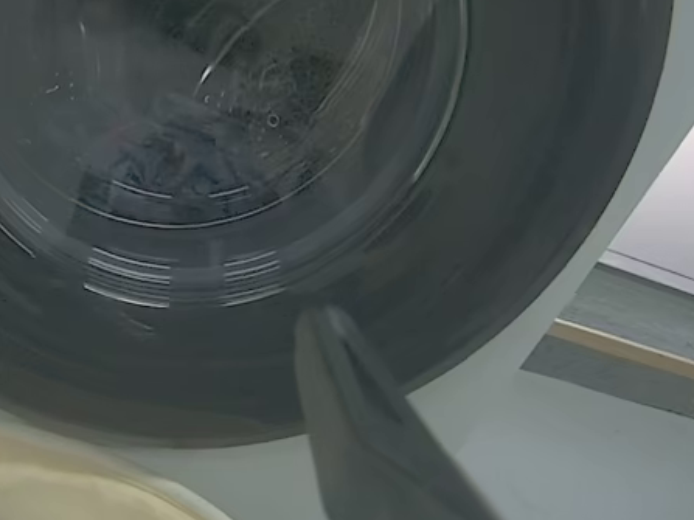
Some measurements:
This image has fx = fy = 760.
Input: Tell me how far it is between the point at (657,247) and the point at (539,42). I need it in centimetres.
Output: Around 168.7 centimetres
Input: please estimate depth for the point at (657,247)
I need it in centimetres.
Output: Around 201.3 centimetres
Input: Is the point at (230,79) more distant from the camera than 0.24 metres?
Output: Yes
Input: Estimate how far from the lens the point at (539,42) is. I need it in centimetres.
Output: Around 44.4 centimetres
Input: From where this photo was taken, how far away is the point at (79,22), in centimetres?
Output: Around 43.6 centimetres
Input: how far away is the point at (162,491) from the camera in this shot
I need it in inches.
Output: Around 21.3 inches
